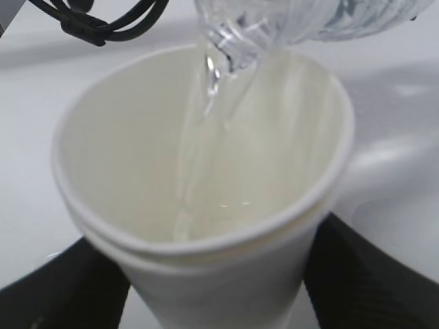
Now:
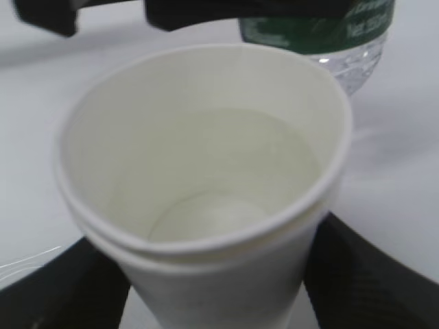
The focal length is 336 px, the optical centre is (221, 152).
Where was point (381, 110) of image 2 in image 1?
out of view
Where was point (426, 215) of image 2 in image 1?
out of view
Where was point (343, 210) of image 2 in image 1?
[412, 226]
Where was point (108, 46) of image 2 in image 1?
[160, 42]
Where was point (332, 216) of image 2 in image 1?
on the gripper
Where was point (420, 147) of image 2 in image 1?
out of view
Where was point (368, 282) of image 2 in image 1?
on the gripper
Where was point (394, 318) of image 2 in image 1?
on the gripper
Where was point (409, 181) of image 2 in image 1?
out of view
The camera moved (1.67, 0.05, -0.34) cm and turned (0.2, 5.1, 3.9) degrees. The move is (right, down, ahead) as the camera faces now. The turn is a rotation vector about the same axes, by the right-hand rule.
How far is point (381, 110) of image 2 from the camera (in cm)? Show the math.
Same point in image 1: out of view, so can't triangulate
Depth ≈ 24.5 cm
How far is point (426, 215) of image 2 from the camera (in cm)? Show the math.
Same point in image 1: out of view, so can't triangulate
Depth ≈ 17.2 cm
